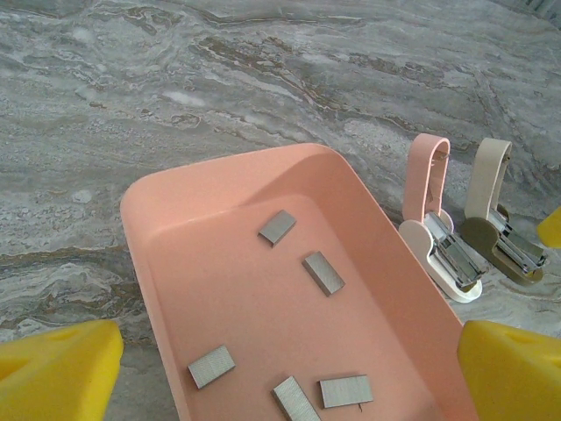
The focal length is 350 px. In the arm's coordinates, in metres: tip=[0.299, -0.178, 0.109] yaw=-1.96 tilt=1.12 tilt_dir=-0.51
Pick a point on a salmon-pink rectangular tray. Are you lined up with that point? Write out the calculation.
Salmon-pink rectangular tray: at (216, 285)
Going straight down, the gripper lands at: (243, 398)
Gap right in the picture ≈ -0.019 m
Gap up in the picture ≈ 0.055 m
Picture right, in the arm's axes = (cos(yaw), sin(yaw)) = (cos(-1.96), sin(-1.96)) = (-0.379, -0.925)
Picture up, in the arm's axes = (-sin(yaw), cos(yaw)) = (0.925, -0.379)
Move = gap right × picture right + gap up × picture up = -0.019 × (-0.379, -0.925) + 0.055 × (0.925, -0.379) = (0.058, -0.003) m
Goal = tip + move = (0.299, -0.178) + (0.058, -0.003) = (0.357, -0.181) m
Distance to move = √(0.058² + (-0.003)²) = 0.058 m
Lined up (within 0.02 m)? 0.058 ≥ 0.02, so no
